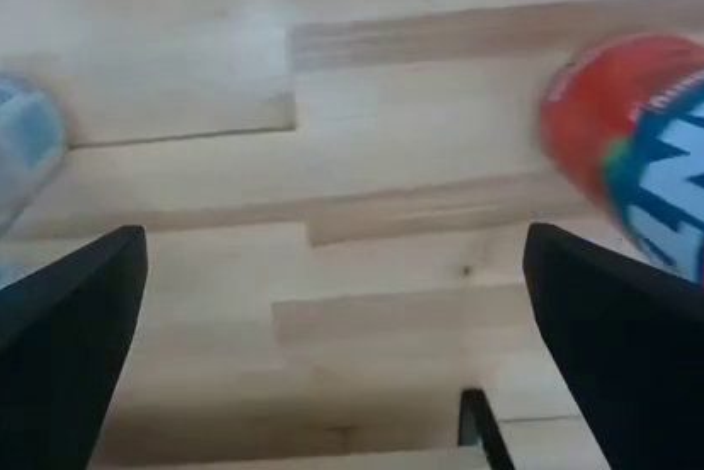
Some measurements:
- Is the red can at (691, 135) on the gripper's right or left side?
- Looks like right.
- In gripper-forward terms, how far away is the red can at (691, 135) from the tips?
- Still 44 mm.
